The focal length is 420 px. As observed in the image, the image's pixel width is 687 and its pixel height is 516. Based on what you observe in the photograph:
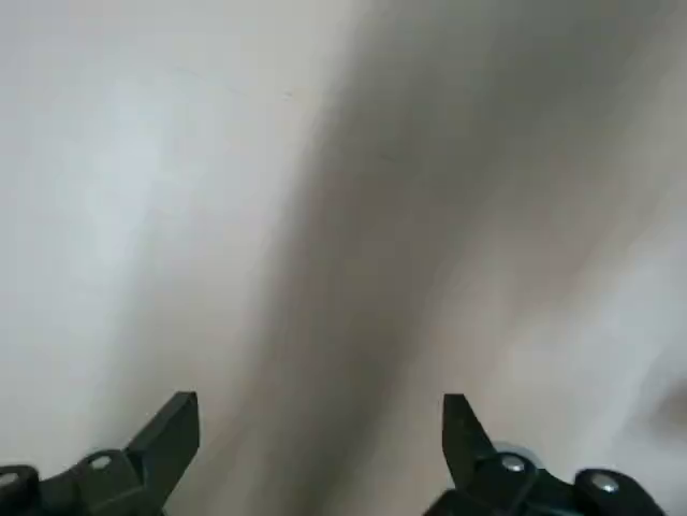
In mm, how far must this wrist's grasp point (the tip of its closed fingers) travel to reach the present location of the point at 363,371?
337

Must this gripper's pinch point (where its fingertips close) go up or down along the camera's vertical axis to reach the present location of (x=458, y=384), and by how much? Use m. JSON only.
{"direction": "down", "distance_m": 0.091}

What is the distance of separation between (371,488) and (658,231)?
45.3 cm

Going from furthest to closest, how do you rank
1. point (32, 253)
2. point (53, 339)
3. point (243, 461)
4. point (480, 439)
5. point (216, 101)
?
1. point (243, 461)
2. point (53, 339)
3. point (32, 253)
4. point (216, 101)
5. point (480, 439)

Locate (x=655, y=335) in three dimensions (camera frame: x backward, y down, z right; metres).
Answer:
(-0.480, 0.084, 0.360)

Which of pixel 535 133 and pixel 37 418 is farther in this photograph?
pixel 37 418

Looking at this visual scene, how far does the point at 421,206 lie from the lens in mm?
425

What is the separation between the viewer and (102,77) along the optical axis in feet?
1.151

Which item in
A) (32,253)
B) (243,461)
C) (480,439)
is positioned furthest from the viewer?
(243,461)

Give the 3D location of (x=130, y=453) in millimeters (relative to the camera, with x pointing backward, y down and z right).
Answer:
(-107, 49, -56)

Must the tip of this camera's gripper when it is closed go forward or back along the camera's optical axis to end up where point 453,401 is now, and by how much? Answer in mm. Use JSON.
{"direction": "back", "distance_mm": 20}

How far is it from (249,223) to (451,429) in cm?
32.7

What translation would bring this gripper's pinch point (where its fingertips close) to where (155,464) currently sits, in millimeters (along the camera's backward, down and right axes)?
(45, 3, -43)

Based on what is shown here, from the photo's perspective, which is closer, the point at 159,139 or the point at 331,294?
the point at 159,139

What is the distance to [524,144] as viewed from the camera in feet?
1.348

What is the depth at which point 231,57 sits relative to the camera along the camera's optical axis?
35.5 centimetres

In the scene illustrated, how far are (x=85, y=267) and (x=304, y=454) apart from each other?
330 millimetres

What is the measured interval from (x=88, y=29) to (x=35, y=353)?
0.326 m

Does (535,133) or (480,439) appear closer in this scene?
(480,439)

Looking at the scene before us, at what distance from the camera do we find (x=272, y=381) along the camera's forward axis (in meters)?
0.480

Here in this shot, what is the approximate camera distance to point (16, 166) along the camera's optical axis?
0.372m

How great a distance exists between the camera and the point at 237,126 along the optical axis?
377 millimetres

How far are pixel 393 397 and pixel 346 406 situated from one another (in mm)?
58

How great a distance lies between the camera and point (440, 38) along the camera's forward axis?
372 mm

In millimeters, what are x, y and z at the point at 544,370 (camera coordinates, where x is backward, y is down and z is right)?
(-485, 125, 234)

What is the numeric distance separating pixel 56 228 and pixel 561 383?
1.874 feet

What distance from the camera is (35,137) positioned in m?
0.364
